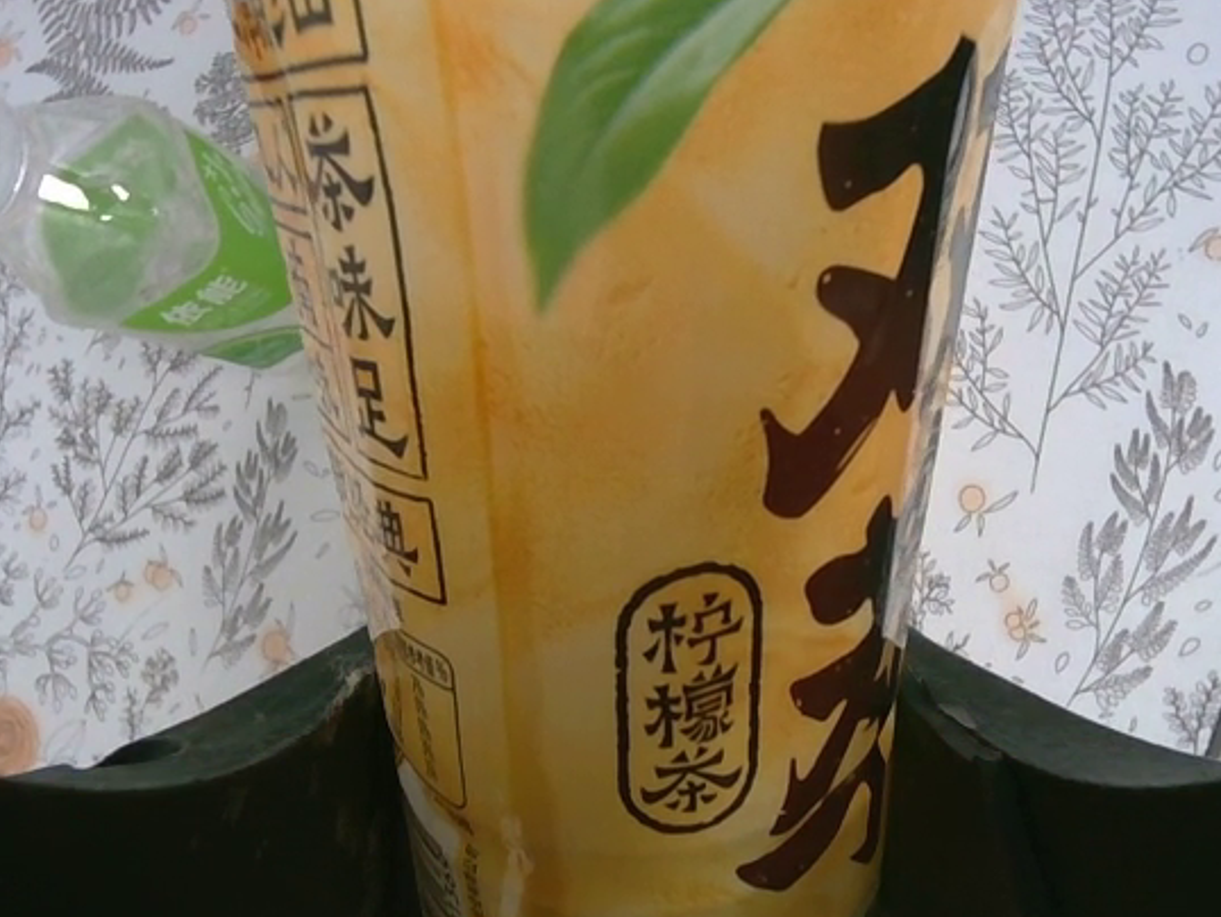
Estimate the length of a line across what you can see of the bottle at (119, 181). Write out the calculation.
Physical size ≈ 6.4 cm
Endpoints: (86, 326), (138, 101)
Size in the image = sqrt((138 - 86)^2 + (326 - 101)^2) = 231 px
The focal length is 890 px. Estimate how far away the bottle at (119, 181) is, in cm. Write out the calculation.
Distance = focal length * physical size / size in the image = 890 * 6.4 / 231 = 24.7 cm
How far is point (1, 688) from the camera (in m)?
0.38
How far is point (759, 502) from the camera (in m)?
0.07
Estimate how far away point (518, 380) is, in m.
0.06
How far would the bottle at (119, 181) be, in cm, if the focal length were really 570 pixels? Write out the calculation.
Distance = focal length * physical size / size in the image = 570 * 6.4 / 231 = 15.8 cm
